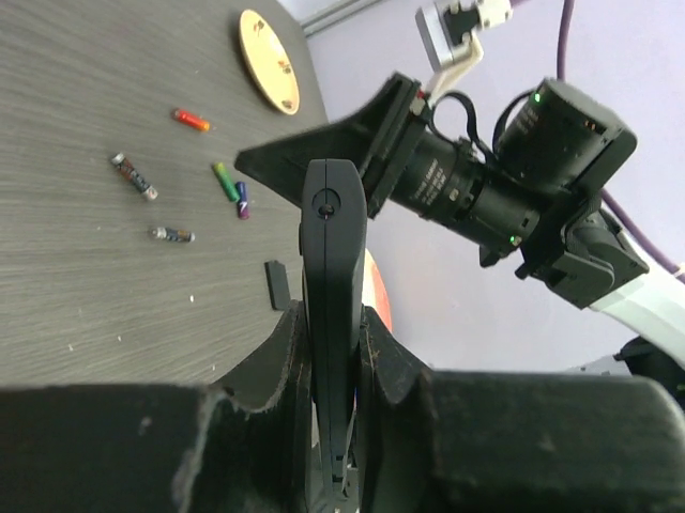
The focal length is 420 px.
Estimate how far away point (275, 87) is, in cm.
63.6
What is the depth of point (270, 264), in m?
0.483
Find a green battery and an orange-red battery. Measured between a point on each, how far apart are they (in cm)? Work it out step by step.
Green battery: pixel (219, 170), depth ~ 43.6 cm
Orange-red battery: pixel (184, 117), depth ~ 40.0 cm
Difference across the image ~ 5.0 cm
Depth difference = 43.6 - 40.0 = 3.6 cm
Total distance = sqrt(difference across the image**2 + depth difference**2) = sqrt(5.0**2 + 3.6**2) = 6.2 cm
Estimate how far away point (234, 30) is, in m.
0.571
